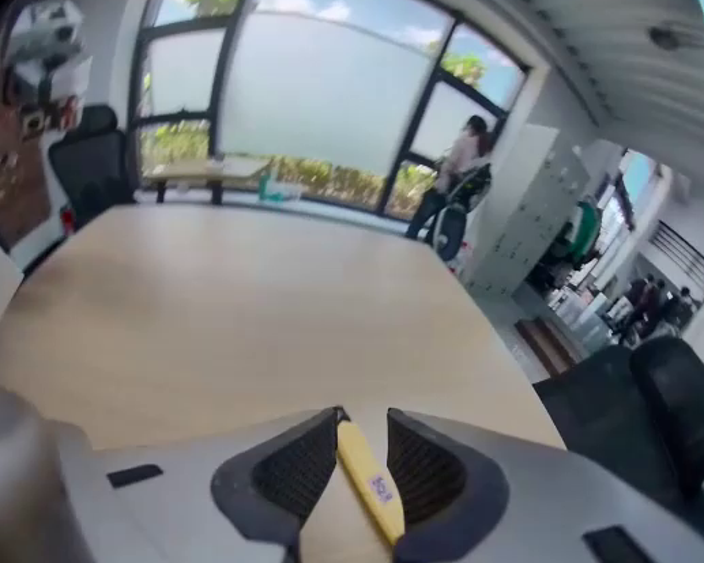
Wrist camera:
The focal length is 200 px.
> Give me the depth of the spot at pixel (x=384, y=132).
The spot at pixel (x=384, y=132) has a depth from the camera of 178.5 centimetres.
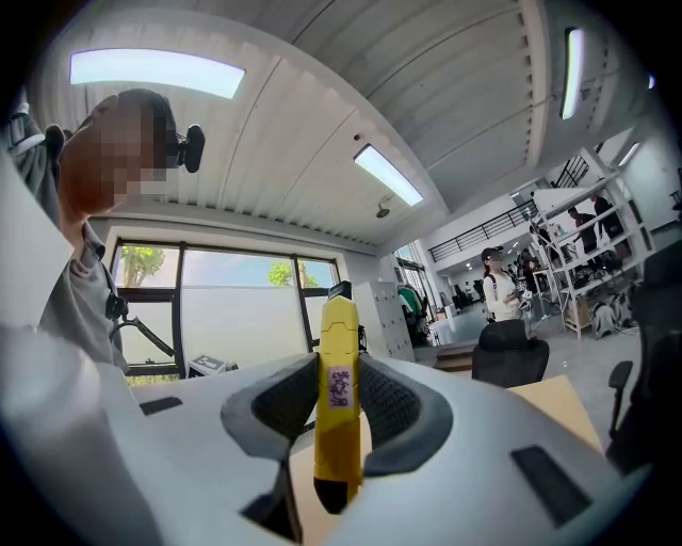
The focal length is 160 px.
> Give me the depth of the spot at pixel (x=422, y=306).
The spot at pixel (x=422, y=306) has a depth from the camera of 398.9 centimetres.
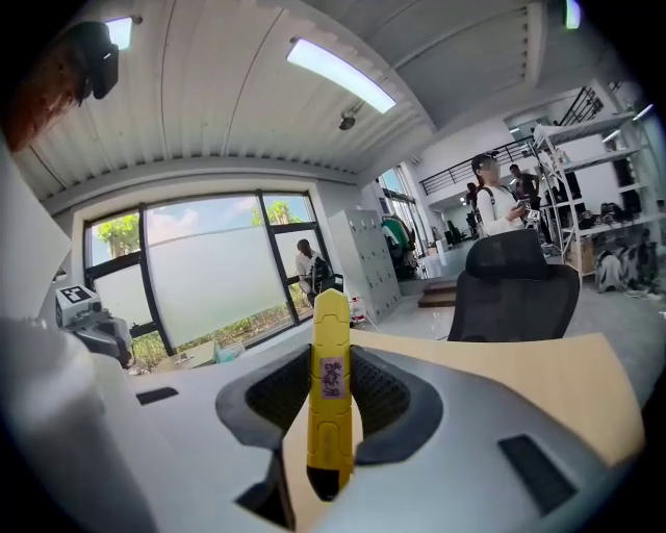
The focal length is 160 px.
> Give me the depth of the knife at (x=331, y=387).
The knife at (x=331, y=387) has a depth from the camera of 9.5 centimetres.
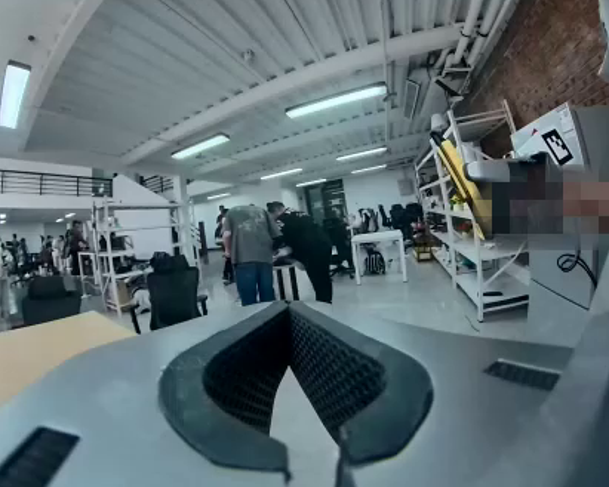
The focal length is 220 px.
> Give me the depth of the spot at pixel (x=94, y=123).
The spot at pixel (x=94, y=123) has a depth from the camera of 206.5 centimetres.
